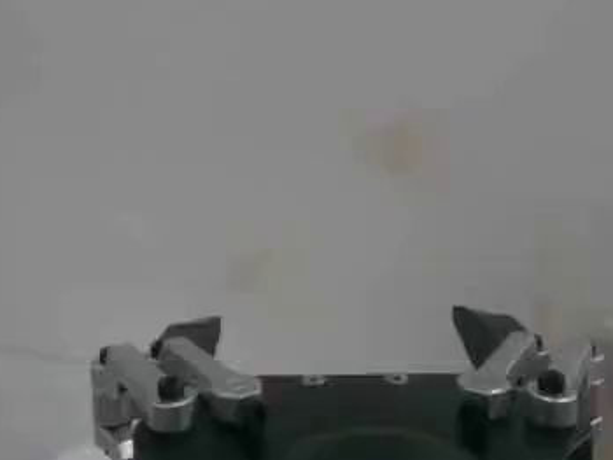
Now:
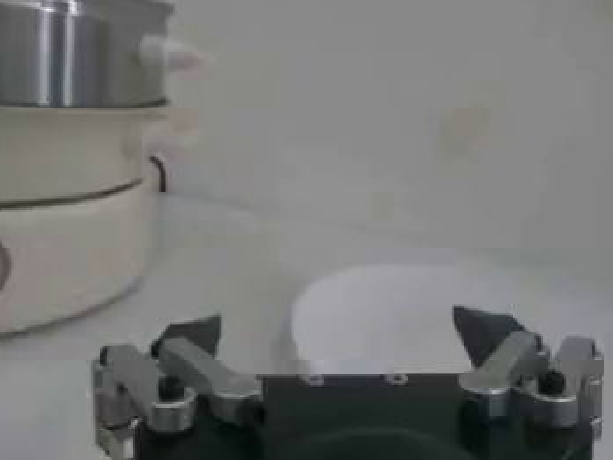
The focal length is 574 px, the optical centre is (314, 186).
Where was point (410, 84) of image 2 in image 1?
[196, 226]
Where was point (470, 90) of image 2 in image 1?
[254, 232]
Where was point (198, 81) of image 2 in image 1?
out of view
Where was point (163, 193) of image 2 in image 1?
out of view
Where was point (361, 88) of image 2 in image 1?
[146, 229]
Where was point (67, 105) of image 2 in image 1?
out of view
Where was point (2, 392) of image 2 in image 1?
out of view
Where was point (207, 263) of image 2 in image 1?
out of view
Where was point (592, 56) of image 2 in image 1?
[365, 203]
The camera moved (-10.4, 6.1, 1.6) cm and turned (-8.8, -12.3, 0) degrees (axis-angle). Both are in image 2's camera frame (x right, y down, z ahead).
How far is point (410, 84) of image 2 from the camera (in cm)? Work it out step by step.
Match in image 1: (196, 226)
Lens distortion: small
Corrected for the turn = (196, 226) rotated by (8.8, 12.3, 0) degrees = (321, 137)
Disparity in x = 321 − 410 = -89 px
Pixels from centre = 321 − 314 = 7 px
Depth = (focal length × move right − pixels from centre × move ahead) ÷ disparity = (574 × (-10.4) − 7 × 1.6) ÷ (-89) = (-5969.6 − 11.2) ÷ (-89) = -5980.8 ÷ (-89) = 67.2 cm
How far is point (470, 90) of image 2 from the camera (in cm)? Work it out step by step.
Match in image 1: (254, 232)
Lens distortion: small
Corrected for the turn = (254, 232) rotated by (8.8, 12.3, 0) degrees = (378, 143)
Disparity in x = 378 − 470 = -92 px
Pixels from centre = 378 − 314 = 64 px
Depth = (focal length × move right − pixels from centre × move ahead) ÷ disparity = (574 × (-10.4) − 64 × 1.6) ÷ (-92) = (-5969.6 − 102.4) ÷ (-92) = -6072 ÷ (-92) = 66.0 cm
